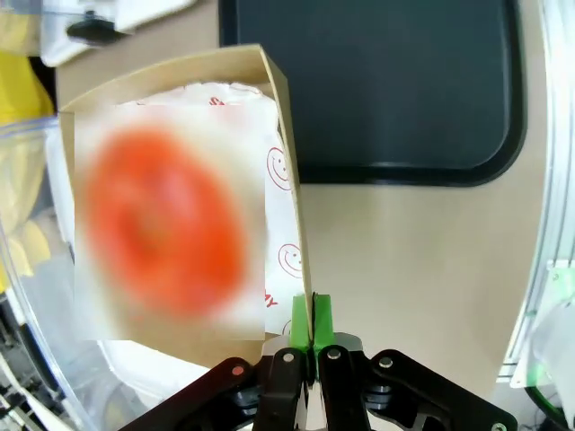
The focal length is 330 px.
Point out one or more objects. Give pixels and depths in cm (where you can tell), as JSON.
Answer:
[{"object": "holder", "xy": [286, 135]}, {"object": "donut", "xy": [166, 225], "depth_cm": 14.4}, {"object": "black tray", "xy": [377, 90], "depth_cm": 25.6}]

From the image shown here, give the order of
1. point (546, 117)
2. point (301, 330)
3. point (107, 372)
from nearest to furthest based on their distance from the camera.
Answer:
point (301, 330), point (546, 117), point (107, 372)

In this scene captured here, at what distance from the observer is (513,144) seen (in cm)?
22.6

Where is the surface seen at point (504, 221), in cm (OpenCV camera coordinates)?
(19.8, 0.1, 25.2)

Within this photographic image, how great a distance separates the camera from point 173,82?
131mm

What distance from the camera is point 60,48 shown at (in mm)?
324

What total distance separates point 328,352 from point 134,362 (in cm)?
52.6

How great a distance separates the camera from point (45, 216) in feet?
1.258

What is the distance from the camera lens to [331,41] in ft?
0.835

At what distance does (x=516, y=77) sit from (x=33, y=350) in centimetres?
49.1

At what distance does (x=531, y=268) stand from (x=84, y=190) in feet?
1.204

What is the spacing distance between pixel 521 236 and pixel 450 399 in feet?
0.817

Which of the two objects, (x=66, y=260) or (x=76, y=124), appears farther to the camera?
(x=66, y=260)

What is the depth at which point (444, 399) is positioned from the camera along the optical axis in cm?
7.4

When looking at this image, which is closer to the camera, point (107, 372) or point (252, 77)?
point (252, 77)

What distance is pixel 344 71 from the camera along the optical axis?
0.260 meters

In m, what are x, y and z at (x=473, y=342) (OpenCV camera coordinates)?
(0.200, 0.132, 0.294)

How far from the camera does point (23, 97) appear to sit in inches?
15.11
